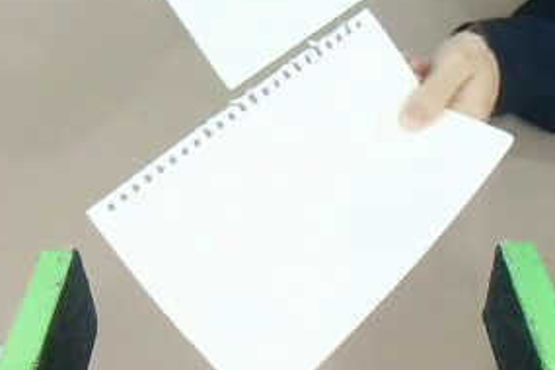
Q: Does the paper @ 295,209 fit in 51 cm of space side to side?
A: yes
